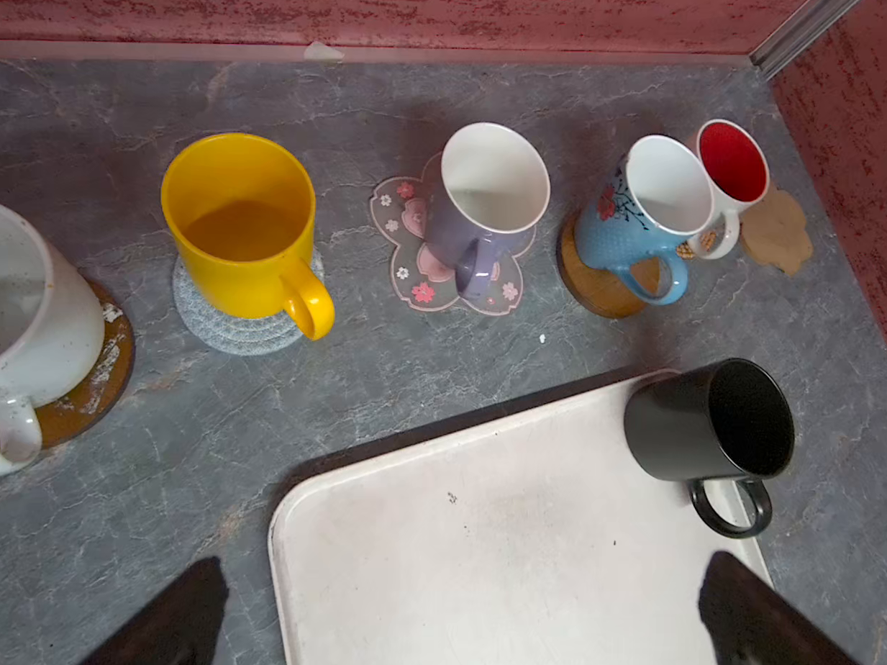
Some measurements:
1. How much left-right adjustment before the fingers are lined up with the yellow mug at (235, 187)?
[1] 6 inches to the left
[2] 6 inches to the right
[1]
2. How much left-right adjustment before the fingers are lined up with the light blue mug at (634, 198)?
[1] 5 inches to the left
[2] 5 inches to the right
[2]
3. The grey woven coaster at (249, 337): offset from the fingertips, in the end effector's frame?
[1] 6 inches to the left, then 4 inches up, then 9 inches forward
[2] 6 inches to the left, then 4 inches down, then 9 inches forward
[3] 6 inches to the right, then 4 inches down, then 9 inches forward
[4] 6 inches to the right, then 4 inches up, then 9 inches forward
[2]
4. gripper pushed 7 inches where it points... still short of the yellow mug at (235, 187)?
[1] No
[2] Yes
[2]
